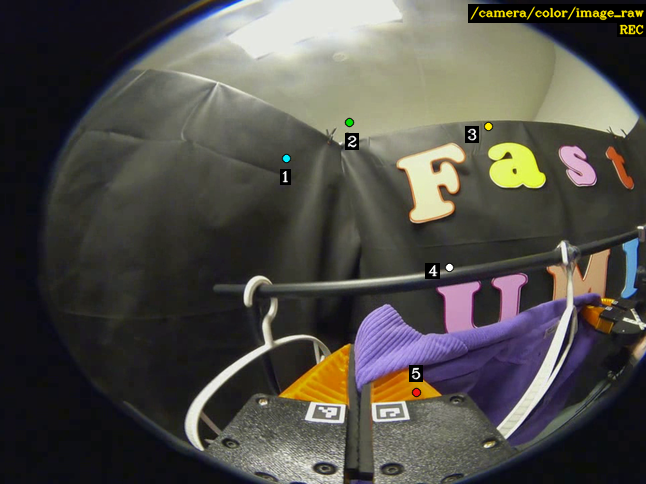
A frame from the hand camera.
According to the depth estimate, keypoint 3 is 23 inches from the camera.
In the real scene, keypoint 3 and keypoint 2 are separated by 28 inches, point to point.
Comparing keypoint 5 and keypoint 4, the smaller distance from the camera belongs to keypoint 5.
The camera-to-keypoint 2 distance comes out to 39 inches.
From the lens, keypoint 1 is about 25 inches away.
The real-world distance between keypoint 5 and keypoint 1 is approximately 27 inches.
